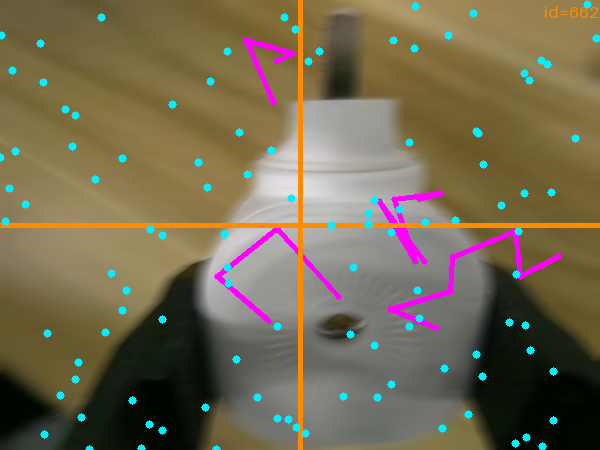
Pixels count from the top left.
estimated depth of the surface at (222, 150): 17.2 centimeters
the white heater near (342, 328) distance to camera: 7.3 centimeters
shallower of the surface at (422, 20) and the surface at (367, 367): the surface at (367, 367)
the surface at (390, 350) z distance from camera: 7.2 centimeters
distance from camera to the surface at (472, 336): 7.1 centimeters
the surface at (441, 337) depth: 7.0 centimeters
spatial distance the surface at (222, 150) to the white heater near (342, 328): 12.3 centimeters
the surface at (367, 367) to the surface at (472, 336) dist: 2.2 centimeters
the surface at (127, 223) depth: 17.4 centimeters
